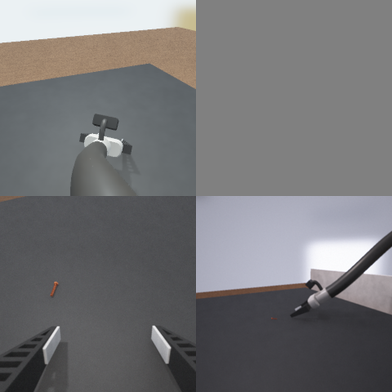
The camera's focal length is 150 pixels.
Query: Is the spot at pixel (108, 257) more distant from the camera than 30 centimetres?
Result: no
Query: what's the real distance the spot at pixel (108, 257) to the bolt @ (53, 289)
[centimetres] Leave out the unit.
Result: 9.8
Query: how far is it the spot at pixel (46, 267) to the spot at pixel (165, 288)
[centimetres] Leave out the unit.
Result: 16.6
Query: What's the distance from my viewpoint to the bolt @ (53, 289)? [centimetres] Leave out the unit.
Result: 18.0
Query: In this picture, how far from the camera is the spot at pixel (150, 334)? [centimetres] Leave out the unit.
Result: 13.3
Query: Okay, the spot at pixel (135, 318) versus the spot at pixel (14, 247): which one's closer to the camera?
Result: spot at pixel (135, 318)
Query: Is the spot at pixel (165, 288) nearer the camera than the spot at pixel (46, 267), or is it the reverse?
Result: spot at pixel (165, 288)
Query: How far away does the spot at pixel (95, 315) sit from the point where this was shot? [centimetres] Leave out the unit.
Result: 15.2
